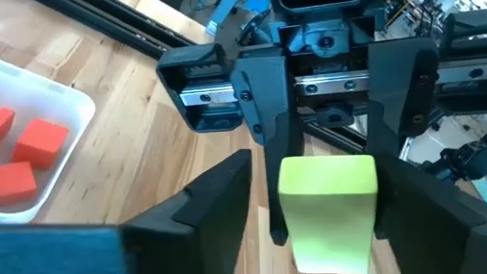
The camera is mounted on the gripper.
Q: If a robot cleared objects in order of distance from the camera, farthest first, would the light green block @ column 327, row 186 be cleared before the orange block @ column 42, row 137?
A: no
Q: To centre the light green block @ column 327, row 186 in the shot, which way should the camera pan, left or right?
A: right
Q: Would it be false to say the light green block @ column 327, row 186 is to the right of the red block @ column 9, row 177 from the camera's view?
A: no
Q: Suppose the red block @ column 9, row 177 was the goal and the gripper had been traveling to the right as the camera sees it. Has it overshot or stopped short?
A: overshot
